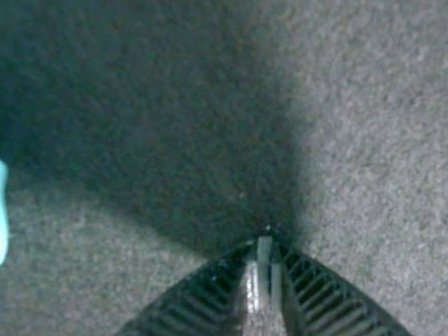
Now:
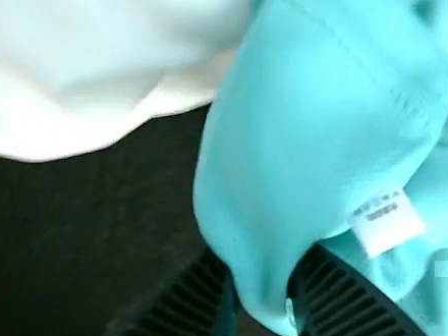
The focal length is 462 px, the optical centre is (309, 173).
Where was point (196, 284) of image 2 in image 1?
on the gripper
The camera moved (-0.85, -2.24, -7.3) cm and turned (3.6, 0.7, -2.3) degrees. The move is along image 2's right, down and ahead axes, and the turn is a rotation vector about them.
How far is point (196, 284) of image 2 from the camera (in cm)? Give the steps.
Match in image 1: it moves with the camera, so can't triangulate
Depth by eye ≈ 10.1 cm
